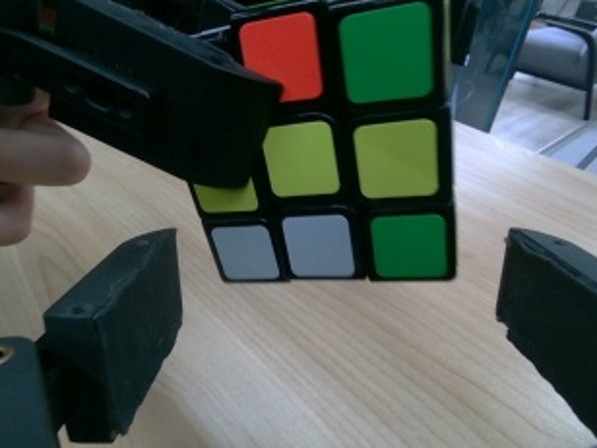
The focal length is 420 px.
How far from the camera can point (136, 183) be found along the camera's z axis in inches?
13.01

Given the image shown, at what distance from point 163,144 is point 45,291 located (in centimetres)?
21.0

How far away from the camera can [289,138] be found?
2.61 inches

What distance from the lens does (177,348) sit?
8.19 inches

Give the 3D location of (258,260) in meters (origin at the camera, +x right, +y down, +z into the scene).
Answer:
(-0.007, 0.007, 0.080)

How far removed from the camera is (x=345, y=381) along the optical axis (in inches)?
7.92

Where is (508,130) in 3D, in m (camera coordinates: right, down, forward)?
(1.222, -0.540, 2.420)

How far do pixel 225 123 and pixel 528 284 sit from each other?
84 millimetres

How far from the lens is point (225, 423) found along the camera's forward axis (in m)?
0.179

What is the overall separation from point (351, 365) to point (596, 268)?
13.9cm

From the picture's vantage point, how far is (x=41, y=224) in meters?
0.277

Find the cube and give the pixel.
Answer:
(342, 140)

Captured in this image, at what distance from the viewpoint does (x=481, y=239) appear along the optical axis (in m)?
0.314

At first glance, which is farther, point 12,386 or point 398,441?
point 398,441

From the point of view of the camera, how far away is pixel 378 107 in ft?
0.200

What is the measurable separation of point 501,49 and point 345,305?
1793 millimetres

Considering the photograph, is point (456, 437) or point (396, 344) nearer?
point (456, 437)

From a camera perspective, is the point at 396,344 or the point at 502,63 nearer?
the point at 396,344
